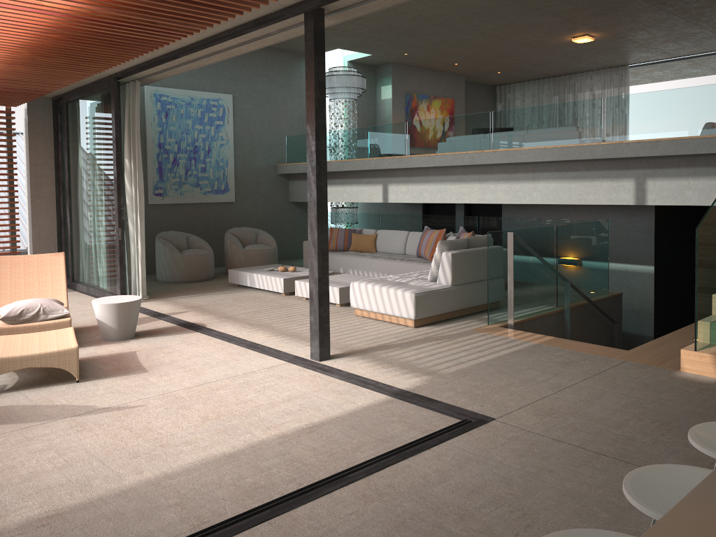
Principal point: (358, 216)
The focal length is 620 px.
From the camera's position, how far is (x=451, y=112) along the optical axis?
15.4 metres

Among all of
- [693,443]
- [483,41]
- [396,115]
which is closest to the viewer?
[693,443]

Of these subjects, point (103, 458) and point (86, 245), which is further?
point (86, 245)

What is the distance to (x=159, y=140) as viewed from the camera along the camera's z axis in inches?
428

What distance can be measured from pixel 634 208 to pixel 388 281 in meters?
4.53

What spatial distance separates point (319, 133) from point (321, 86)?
39cm

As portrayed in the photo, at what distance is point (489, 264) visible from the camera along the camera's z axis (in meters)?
6.47

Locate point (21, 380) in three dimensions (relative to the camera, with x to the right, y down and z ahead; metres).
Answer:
(-2.65, 1.29, 4.86)

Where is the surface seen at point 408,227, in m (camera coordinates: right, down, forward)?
(0.91, 0.20, 11.04)

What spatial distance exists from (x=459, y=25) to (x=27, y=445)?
372 inches

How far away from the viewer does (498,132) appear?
885 centimetres

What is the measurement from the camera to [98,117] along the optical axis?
8.32 meters

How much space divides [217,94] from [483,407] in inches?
355

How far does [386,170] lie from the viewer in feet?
35.0

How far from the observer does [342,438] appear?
365 centimetres

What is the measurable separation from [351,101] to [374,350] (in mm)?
8322

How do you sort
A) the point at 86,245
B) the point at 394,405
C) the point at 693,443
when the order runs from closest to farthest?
1. the point at 693,443
2. the point at 394,405
3. the point at 86,245

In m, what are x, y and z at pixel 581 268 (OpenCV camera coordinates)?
(2.81, 0.66, 7.79)

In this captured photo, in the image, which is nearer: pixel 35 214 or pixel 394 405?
pixel 394 405

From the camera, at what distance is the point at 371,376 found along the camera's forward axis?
4768 millimetres

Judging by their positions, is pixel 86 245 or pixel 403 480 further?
pixel 86 245

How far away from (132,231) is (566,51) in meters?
9.61

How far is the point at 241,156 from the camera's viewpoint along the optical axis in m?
12.0
